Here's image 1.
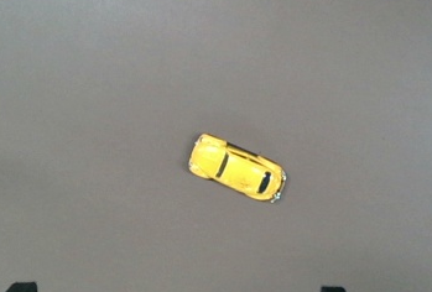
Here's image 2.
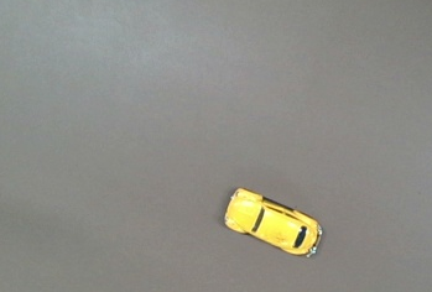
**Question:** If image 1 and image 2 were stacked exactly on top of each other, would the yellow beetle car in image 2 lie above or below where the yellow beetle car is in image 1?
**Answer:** below

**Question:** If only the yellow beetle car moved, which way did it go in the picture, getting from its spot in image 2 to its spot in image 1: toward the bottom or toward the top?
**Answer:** toward the top

